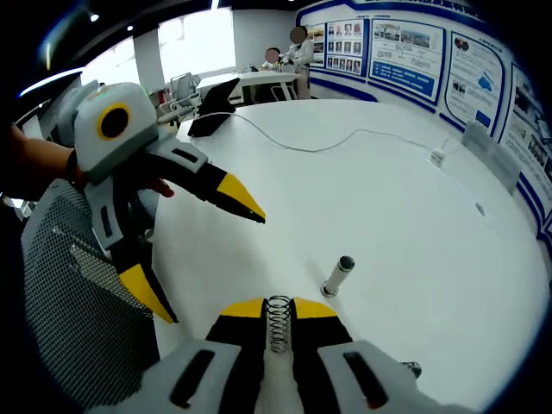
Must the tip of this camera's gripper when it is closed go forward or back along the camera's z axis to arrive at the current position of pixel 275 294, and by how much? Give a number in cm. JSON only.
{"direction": "forward", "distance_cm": 2.9}

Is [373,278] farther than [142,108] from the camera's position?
Yes

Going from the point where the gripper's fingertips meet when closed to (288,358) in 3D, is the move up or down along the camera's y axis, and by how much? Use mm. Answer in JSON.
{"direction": "down", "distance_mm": 58}

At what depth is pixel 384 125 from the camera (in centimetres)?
45.6

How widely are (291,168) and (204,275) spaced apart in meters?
0.202

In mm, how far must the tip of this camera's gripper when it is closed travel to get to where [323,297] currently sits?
47

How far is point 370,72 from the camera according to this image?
1.810 meters

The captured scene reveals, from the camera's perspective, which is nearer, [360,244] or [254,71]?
[360,244]

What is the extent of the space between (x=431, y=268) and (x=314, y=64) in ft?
13.822

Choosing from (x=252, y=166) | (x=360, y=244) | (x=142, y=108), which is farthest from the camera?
(x=252, y=166)

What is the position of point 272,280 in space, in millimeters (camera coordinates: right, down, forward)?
(-7, 64, 165)

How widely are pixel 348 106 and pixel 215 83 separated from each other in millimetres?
1590

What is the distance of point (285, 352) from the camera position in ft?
0.391

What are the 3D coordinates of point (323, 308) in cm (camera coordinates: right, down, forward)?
(2.3, 5.1, 8.6)

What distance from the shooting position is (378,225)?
20.4 centimetres

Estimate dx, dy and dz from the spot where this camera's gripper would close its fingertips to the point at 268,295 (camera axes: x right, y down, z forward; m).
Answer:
(-0.014, 0.014, 0.029)

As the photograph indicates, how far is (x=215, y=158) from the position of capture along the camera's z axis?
0.316 meters

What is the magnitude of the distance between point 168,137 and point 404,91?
257.8 cm

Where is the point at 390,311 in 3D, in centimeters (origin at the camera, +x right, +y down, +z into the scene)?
(10.7, 9.6, 13.3)

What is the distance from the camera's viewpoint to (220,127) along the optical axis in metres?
0.427

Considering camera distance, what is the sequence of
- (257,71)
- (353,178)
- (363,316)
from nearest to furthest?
(363,316)
(353,178)
(257,71)

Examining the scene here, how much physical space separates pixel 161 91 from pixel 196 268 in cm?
412.5

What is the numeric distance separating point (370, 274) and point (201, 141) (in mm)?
413

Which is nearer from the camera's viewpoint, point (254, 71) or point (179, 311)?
point (179, 311)

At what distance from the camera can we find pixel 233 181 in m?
0.143

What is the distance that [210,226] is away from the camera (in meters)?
0.209

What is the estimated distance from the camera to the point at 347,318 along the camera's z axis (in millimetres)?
135
